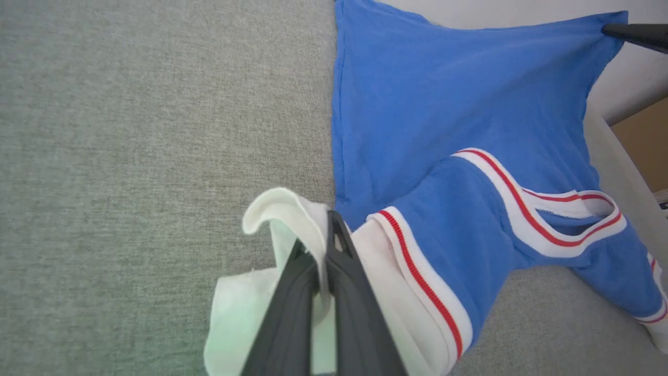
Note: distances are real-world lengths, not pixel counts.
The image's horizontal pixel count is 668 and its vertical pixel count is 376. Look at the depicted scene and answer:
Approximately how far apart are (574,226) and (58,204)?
1.074 ft

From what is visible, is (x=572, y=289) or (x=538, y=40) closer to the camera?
(x=572, y=289)

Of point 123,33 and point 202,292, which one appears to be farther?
point 123,33

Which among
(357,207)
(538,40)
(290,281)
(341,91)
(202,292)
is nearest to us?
(290,281)

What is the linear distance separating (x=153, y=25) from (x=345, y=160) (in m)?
0.15

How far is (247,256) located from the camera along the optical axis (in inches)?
4.74

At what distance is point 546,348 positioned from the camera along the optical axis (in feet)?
0.57

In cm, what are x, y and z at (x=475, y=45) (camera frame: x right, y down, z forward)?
(15.1, -14.3, 26.6)

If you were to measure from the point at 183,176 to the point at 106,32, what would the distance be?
0.347 ft

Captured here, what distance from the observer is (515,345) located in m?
0.17

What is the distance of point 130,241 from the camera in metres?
0.11

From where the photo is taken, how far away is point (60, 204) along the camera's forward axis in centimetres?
10.2

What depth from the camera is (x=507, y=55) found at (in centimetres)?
26.2

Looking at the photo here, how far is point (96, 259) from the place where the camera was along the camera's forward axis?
100 mm

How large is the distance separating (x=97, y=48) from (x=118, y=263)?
120 millimetres

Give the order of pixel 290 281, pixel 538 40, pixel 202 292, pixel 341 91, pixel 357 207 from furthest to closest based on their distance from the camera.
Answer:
1. pixel 538 40
2. pixel 341 91
3. pixel 357 207
4. pixel 202 292
5. pixel 290 281

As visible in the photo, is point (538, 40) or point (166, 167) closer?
point (166, 167)

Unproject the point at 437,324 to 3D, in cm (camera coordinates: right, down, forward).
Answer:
(4.6, 6.2, 11.1)

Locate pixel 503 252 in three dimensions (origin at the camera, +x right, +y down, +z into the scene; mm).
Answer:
(93, 39, 139)

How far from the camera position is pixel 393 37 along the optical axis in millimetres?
238

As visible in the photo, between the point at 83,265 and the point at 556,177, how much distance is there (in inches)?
13.51

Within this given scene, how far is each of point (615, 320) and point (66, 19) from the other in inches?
18.86

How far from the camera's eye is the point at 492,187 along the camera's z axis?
0.15m
